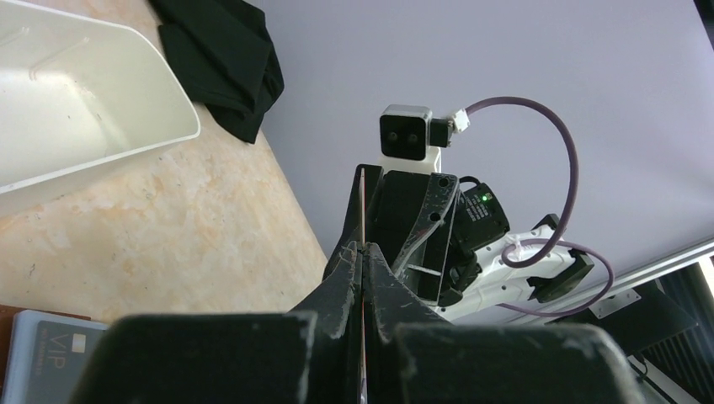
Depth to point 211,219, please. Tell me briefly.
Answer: I'd estimate 44.7 centimetres.
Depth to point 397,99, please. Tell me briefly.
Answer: I'd estimate 81.9 centimetres.
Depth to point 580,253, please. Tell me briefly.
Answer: I'd estimate 49.8 centimetres.
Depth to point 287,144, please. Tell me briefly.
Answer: I'd estimate 85.6 centimetres.
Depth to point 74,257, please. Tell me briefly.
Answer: I'd estimate 25.4 centimetres.
